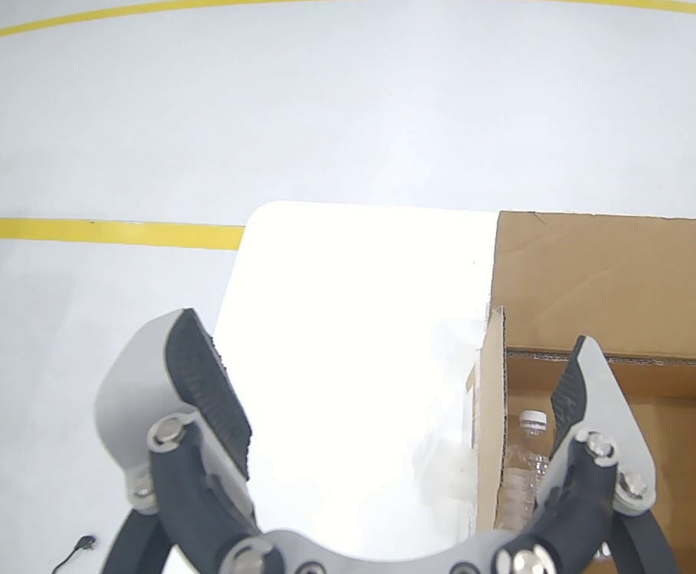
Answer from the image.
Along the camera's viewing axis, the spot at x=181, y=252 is 141 cm out.
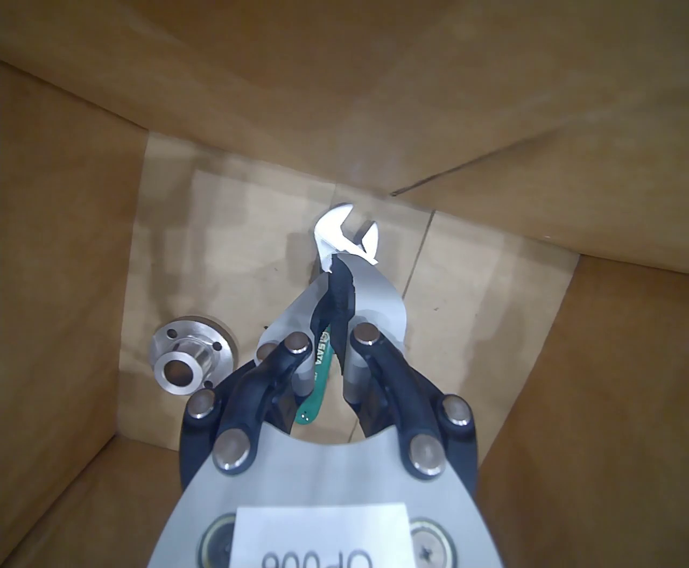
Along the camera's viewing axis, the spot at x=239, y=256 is 19 cm out.
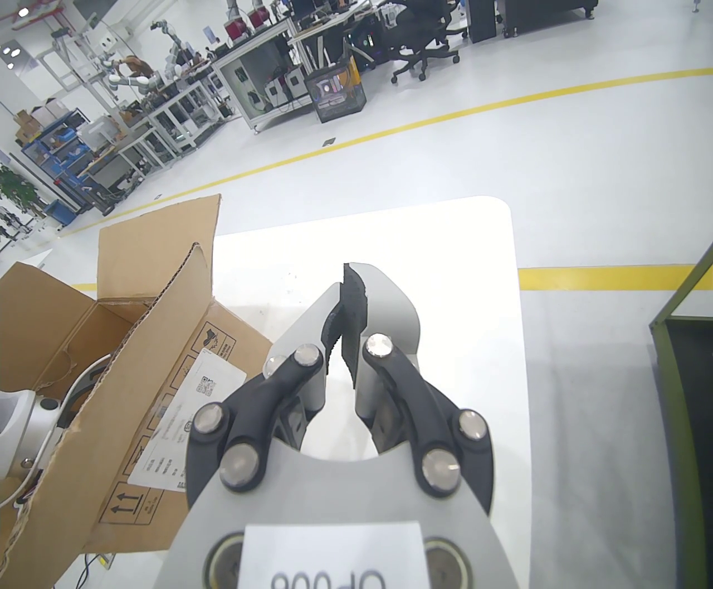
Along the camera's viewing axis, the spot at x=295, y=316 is 40 cm out.
